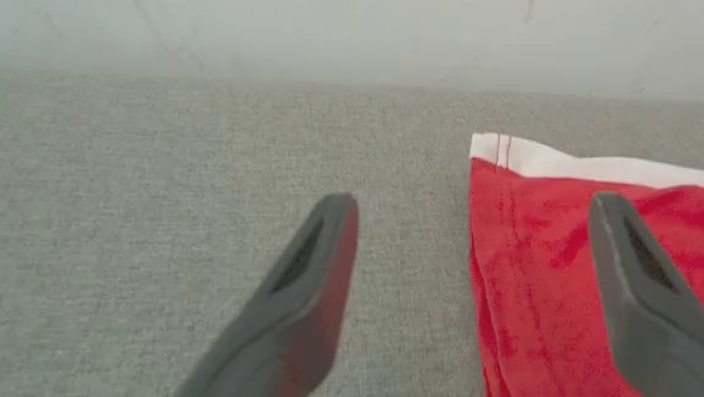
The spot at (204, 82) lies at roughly 33.1 cm from the camera.
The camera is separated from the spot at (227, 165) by 27.5 cm.
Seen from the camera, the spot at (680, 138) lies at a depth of 30.5 cm.
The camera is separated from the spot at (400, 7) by 42.5 cm.
